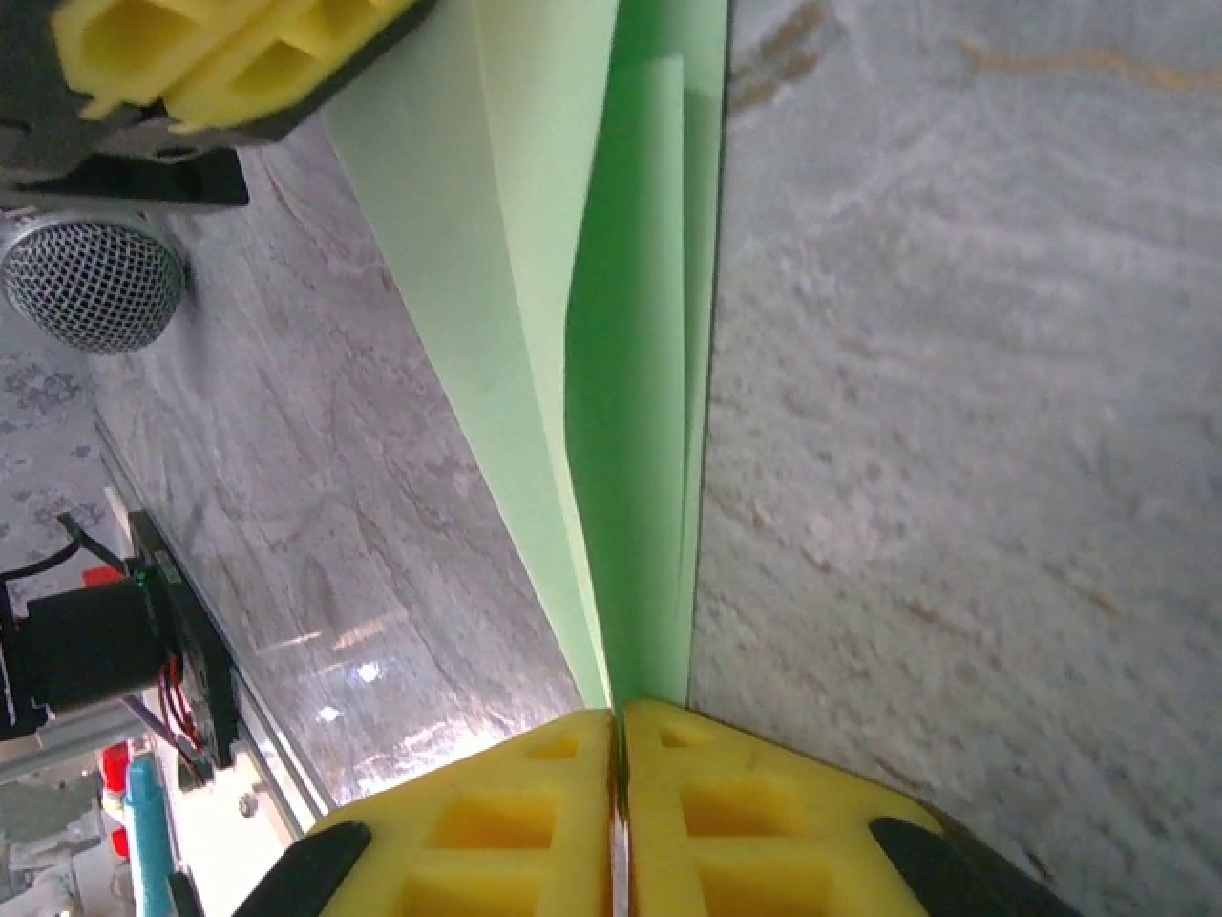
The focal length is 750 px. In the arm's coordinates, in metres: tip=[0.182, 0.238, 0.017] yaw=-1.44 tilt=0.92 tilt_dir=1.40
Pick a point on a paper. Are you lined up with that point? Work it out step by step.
Paper: pixel (566, 348)
Where the gripper would land if it went straight down: (656, 725)
Error right in the picture ≈ -0.010 m
Error up in the picture ≈ 0.049 m
Picture right, in the arm's axes = (cos(yaw), sin(yaw)) = (cos(-1.44), sin(-1.44)) = (0.130, -0.991)
Picture up, in the arm's axes = (-sin(yaw), cos(yaw)) = (0.991, 0.130)
Move = error right × picture right + error up × picture up = -0.010 × (0.130, -0.991) + 0.049 × (0.991, 0.130) = (0.047, 0.016) m
New position = tip + move = (0.182, 0.238) + (0.047, 0.016) = (0.229, 0.254) m
Distance to move = √(0.047² + 0.016²) = 0.050 m
Lined up (within 0.02 m)? 0.050 ≥ 0.02, so no
